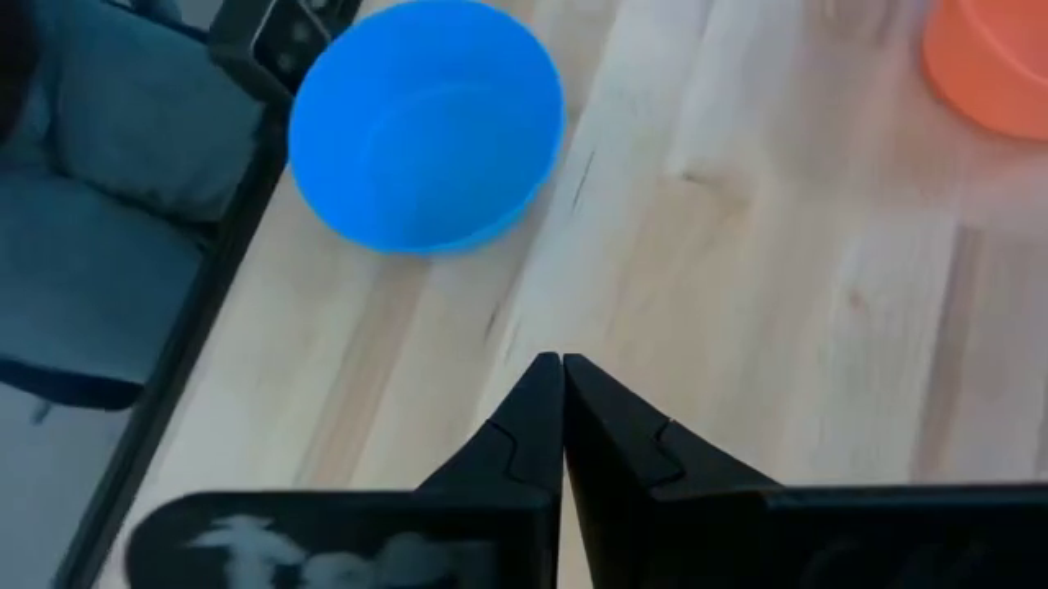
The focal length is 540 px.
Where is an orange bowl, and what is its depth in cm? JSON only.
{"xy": [984, 33], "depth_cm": 20.5}
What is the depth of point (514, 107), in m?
0.25
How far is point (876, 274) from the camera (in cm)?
23.3
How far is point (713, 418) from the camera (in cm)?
22.7
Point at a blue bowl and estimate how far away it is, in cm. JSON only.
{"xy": [428, 113], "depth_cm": 27.1}
